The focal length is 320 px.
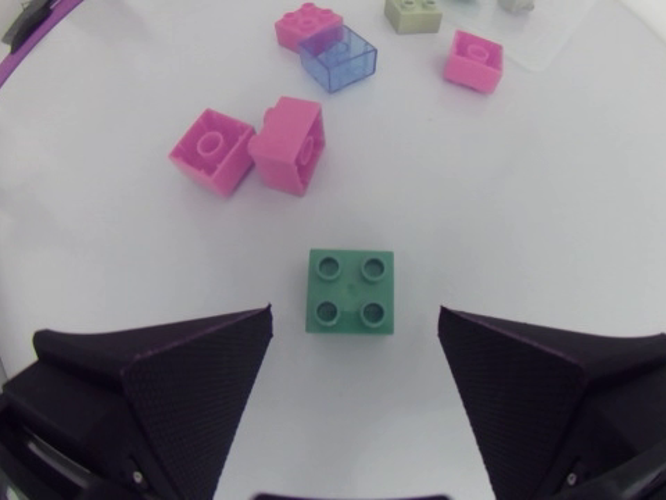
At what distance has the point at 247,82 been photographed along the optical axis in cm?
16.8

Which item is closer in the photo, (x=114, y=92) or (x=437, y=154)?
(x=437, y=154)

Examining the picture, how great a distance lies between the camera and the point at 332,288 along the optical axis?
0.372 ft

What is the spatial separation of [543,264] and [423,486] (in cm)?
11.8

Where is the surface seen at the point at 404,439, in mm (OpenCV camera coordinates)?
(28, 80, 112)

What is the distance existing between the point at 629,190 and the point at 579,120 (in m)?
0.060

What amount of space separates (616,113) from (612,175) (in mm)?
74

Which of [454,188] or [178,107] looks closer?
[454,188]

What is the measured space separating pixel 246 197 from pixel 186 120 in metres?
0.072

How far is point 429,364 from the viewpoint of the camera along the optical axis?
121 mm

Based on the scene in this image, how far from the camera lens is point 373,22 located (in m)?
0.181

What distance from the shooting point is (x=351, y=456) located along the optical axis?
0.367 ft

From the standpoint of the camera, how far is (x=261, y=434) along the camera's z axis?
116mm

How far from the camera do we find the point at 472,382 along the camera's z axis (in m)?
0.079

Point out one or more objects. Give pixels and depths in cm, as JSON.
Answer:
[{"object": "green brick", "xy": [353, 289], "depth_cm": 11.3}]

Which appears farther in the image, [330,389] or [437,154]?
[437,154]

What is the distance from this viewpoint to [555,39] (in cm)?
17.6

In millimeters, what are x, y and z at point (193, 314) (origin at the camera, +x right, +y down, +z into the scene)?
(-64, 30, 132)
